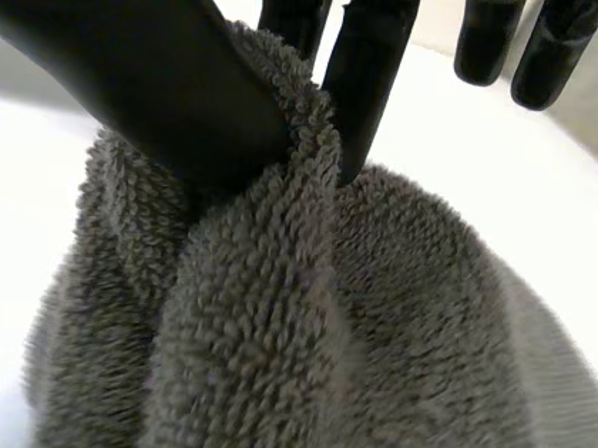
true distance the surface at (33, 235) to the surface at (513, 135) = 0.51 m
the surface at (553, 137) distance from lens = 0.69 m
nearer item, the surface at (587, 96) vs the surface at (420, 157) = The surface at (420, 157)
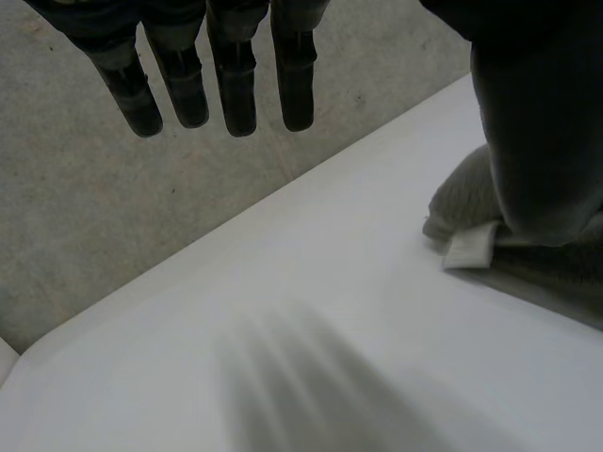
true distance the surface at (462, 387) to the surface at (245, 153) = 0.56 m
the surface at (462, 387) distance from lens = 0.24 m
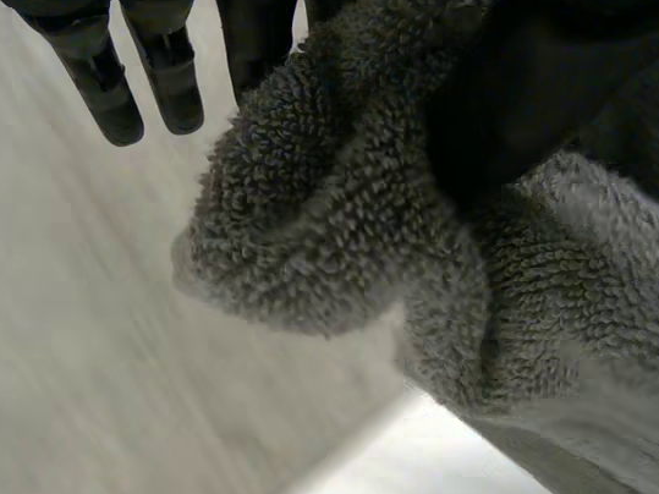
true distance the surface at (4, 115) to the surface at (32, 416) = 0.32 m
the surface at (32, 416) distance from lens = 0.48 m
